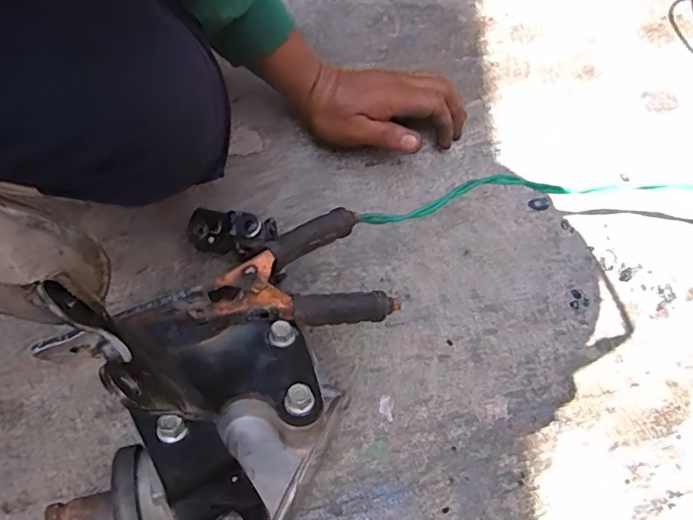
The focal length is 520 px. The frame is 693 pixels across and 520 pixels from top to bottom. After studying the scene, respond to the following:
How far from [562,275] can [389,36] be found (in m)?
0.321

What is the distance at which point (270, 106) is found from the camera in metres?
0.549

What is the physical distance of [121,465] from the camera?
1.049ft

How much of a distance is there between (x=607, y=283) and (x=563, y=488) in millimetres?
189

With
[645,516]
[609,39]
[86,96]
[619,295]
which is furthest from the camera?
[609,39]

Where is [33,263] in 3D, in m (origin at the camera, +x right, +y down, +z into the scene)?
(-0.139, 0.002, 0.234)

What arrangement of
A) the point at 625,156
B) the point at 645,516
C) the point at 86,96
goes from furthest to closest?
the point at 625,156 > the point at 645,516 > the point at 86,96

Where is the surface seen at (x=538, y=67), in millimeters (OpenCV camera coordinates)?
(209, -206, 580)

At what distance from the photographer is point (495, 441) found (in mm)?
416

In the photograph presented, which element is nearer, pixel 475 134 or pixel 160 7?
pixel 160 7

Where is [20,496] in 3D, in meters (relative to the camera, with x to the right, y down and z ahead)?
(-0.253, 0.185, 0.395)

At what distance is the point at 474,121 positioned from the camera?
54.6 cm

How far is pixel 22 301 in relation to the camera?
241mm

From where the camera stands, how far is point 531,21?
0.603 meters

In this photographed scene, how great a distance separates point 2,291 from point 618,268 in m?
0.476

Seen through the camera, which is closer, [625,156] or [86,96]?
[86,96]

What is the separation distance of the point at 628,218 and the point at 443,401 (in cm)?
25.6

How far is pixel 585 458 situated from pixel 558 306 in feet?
0.427

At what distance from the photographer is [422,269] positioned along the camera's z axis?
47.4 cm

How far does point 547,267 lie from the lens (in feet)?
1.573

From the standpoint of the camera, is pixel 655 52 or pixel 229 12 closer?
pixel 229 12

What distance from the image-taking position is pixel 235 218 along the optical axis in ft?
1.466

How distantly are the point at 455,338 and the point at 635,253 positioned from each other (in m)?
0.194
